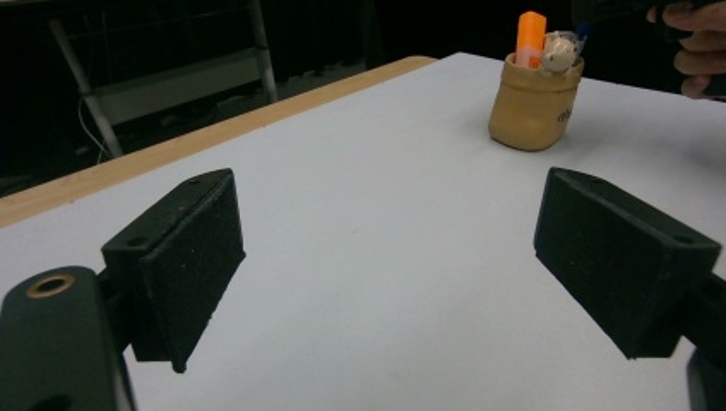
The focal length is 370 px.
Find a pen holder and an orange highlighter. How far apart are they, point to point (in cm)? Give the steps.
Pen holder: at (535, 96), depth: about 33.9 cm
Orange highlighter: at (533, 21), depth: about 36.2 cm
Difference in the image plane: about 8.2 cm
Depth difference = 36.2 - 33.9 = 2.3 cm
Straight-line distance = sqrt(difference in the image plane^2 + depth difference^2) = sqrt(8.2^2 + 2.3^2) = 8.5 cm
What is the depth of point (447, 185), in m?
0.328
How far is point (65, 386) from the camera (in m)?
0.045
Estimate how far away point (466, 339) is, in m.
0.206
